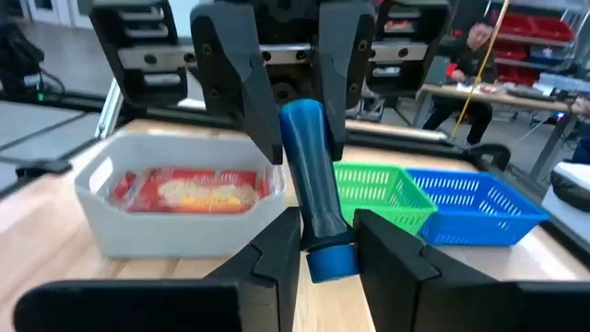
the white bin - width: 0.181 metres
the white bin z distance from camera: 0.283 metres
the white bin at (159, 235) / the green basket at (378, 188) distance: 0.298 metres
